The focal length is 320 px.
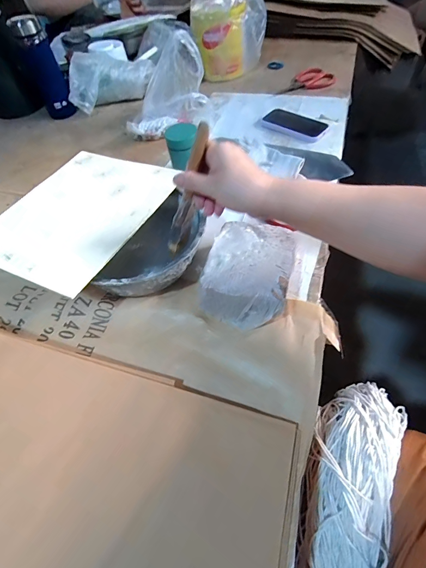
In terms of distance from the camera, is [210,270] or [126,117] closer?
[210,270]

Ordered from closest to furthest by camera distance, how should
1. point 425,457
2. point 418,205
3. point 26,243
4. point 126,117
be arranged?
point 418,205, point 425,457, point 26,243, point 126,117

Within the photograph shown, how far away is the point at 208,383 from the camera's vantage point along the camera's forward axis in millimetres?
395

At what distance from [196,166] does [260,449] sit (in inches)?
12.55

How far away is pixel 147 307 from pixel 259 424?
8.75 inches

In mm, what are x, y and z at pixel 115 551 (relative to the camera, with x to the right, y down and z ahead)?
(-87, 237, 283)

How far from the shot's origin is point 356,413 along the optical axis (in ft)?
1.417

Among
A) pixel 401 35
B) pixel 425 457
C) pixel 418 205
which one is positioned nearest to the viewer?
pixel 418 205

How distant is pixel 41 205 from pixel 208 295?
0.327 meters

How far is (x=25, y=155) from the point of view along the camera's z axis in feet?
2.600

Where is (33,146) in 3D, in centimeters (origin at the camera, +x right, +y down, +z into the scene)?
(-46.1, -35.3, 81.9)

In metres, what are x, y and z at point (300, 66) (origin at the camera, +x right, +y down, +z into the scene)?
(0.299, -0.742, 1.090)

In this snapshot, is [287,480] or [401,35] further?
[401,35]

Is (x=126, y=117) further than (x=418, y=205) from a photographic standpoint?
Yes

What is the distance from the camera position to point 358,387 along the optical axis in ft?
1.694

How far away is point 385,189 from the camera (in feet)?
1.048

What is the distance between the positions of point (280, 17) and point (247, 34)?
0.997ft

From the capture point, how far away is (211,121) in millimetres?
811

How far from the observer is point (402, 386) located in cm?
105.9

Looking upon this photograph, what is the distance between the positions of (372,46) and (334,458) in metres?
1.281

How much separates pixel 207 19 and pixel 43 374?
94.8 centimetres

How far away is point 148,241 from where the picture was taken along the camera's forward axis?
483 millimetres

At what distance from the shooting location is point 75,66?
0.846m
